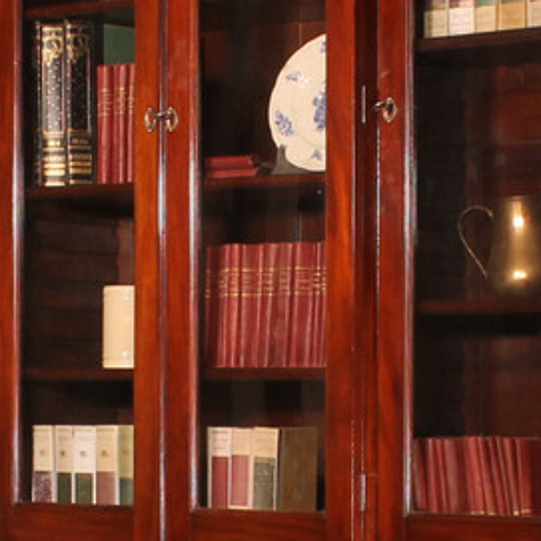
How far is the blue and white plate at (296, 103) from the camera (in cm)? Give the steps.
Edges: (309, 40), (308, 174)
Physical size ≈ 18.5 cm
Apparent size = sqrt((309 - 308)^2 + (174 - 40)^2) = 134 px
Focal length ≈ 2060 px
Distance = focal length * physical size / apparent size = 2060 * 18.5 / 134 = 284.4 cm
